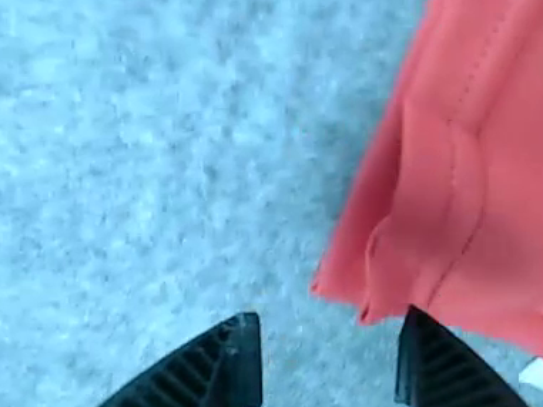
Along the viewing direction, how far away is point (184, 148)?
The camera is separated from point (184, 148) by 14.3 cm.
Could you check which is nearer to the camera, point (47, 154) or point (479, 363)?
Of point (47, 154) and point (479, 363), the one in front from the camera's view is point (479, 363).
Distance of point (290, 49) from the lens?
Relative to the camera, point (290, 49) sits at a depth of 13.2 cm.
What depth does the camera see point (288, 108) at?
Along the camera's viewing axis, point (288, 108) is 13.8 cm out.
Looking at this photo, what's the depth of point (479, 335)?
By my estimate, point (479, 335) is 16.5 cm from the camera.
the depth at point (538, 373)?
The camera sees point (538, 373) at a depth of 17.5 cm.
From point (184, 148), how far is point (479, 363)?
A string stretched from point (184, 148) to point (479, 363) would measure 7.5 cm.
